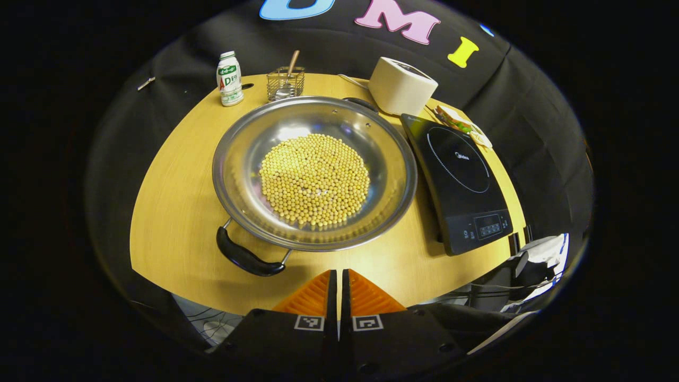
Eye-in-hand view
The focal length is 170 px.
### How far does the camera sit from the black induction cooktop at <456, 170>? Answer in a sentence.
As far as I can tell, the black induction cooktop at <456, 170> is 0.286 m from the camera.

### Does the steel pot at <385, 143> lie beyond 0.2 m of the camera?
yep

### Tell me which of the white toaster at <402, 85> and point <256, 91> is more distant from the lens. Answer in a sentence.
Of the white toaster at <402, 85> and point <256, 91>, the one with the larger depth is point <256, 91>.

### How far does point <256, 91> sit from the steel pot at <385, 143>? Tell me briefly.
Straight-line distance, the steel pot at <385, 143> to point <256, 91>: 0.439 m.

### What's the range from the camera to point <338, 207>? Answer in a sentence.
Relative to the camera, point <338, 207> sits at a depth of 0.245 m.

